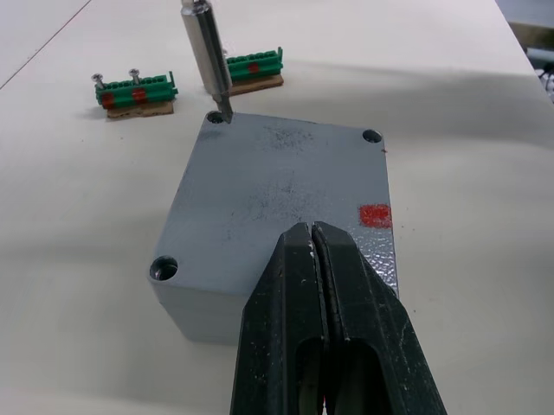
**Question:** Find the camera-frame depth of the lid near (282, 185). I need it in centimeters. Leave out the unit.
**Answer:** 11.8

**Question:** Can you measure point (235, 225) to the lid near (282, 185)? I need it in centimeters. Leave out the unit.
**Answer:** 2.2

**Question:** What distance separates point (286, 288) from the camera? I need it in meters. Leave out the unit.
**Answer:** 0.066

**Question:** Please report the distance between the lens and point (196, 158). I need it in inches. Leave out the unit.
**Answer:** 4.8

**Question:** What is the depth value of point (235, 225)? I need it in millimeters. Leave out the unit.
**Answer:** 107

